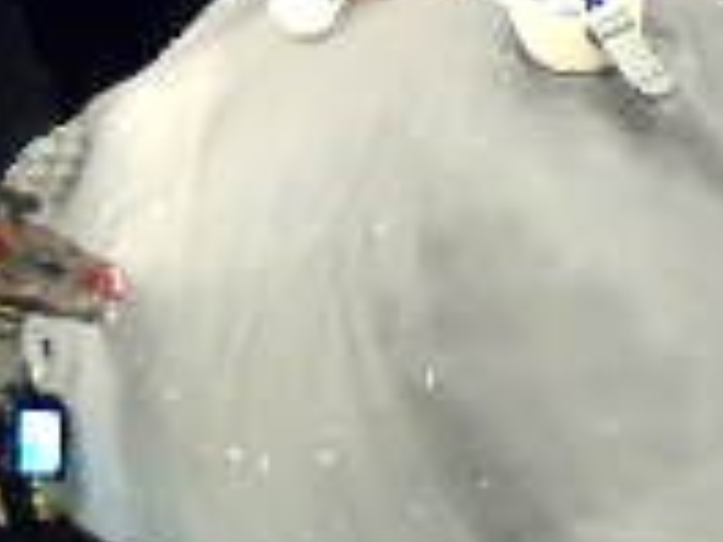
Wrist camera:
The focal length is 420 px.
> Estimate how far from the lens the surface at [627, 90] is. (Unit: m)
0.281 meters.
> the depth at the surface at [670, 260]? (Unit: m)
0.246 meters.
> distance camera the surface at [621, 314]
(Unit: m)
0.260 meters.
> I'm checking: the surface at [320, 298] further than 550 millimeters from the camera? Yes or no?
No.
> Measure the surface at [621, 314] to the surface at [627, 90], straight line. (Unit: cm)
19.0 centimeters.
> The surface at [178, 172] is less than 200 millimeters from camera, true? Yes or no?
No.
